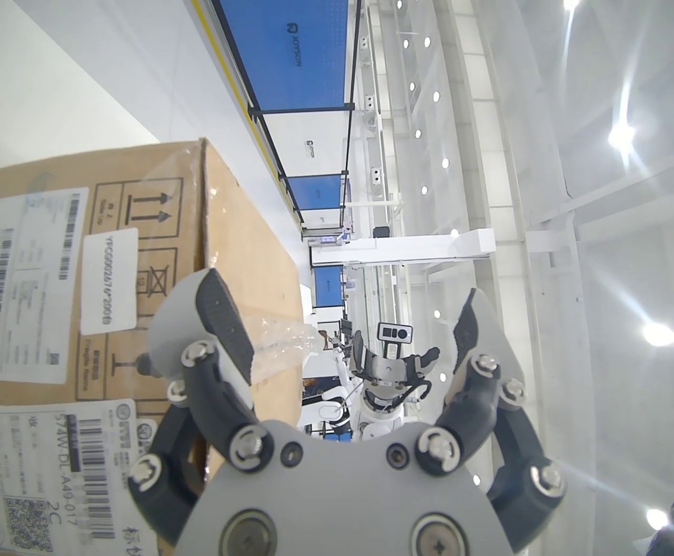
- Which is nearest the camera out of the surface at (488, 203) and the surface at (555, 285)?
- The surface at (555, 285)
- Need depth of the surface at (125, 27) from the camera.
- 0.95 m
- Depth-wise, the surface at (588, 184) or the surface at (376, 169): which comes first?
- The surface at (588, 184)
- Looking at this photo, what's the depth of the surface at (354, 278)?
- 7.37 m
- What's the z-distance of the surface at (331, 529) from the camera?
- 0.05 m
